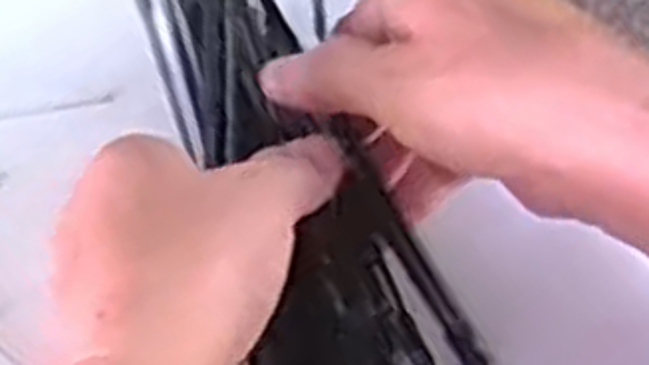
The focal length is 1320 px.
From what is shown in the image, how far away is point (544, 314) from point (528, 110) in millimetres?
74

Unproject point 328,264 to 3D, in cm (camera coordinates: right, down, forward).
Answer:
(0.1, 2.5, 40.2)

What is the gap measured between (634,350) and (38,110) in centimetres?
23.7

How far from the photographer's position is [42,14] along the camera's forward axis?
0.518 m

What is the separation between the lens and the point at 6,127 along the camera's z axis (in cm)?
49.2

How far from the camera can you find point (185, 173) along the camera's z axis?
1.173 feet

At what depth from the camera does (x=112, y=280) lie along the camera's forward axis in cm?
32.0

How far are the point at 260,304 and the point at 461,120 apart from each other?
0.247 feet

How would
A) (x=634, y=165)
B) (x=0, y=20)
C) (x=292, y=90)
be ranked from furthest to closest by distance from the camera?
(x=0, y=20) > (x=292, y=90) > (x=634, y=165)

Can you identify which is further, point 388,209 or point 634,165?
point 388,209

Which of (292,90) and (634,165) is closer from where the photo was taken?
(634,165)

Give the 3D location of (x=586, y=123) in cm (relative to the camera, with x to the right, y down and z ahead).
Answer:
(7.0, -1.6, 34.9)

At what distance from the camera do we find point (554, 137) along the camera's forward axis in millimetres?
352

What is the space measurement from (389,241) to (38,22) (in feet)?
0.578

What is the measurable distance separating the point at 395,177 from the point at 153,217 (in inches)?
4.59

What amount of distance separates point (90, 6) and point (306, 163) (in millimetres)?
163

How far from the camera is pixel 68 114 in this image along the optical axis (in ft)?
1.622

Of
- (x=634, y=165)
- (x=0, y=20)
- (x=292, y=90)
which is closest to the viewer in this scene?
(x=634, y=165)

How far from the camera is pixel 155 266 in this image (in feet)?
1.049

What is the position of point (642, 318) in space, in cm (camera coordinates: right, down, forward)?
(9.4, 4.0, 38.5)

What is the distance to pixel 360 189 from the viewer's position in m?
0.428

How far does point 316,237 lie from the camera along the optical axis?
0.409m
